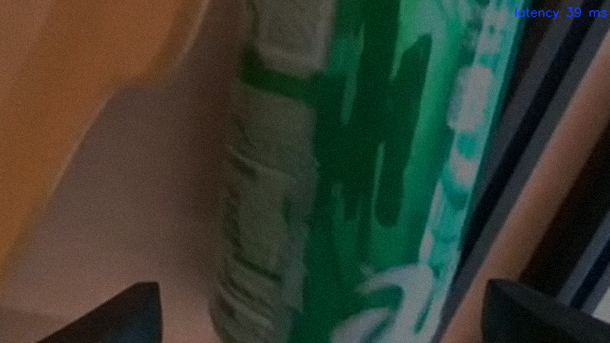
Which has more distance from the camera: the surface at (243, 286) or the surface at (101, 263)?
That's the surface at (101, 263).
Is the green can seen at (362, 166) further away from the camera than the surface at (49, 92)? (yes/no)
No.
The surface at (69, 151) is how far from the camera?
6.4 inches.
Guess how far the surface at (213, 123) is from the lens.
The camera is 6.6 inches from the surface at (213, 123).
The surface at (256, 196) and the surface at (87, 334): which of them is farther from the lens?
I think the surface at (256, 196).
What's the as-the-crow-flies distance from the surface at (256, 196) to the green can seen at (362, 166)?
Somewhere around 1.0 inches.
